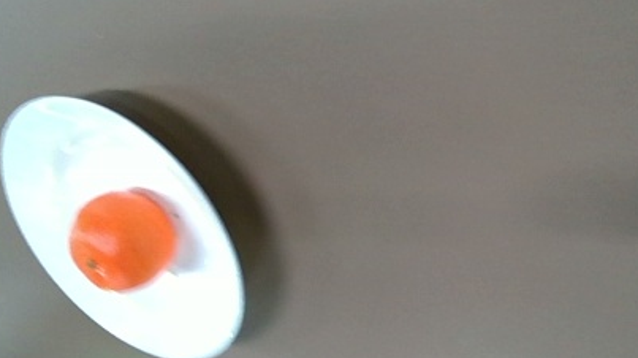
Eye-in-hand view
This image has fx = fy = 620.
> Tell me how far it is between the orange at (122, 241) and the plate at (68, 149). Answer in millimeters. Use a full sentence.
Measured in 3D, the distance from the orange at (122, 241) to the plate at (68, 149) is 98 mm.
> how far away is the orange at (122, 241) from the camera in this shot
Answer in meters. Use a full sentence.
The orange at (122, 241) has a depth from the camera of 0.396 m.
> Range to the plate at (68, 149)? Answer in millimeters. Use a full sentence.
From the lens, the plate at (68, 149) is about 444 mm away.
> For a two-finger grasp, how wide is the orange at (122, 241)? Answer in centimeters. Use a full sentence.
The orange at (122, 241) is roughly 6.7 cm across.
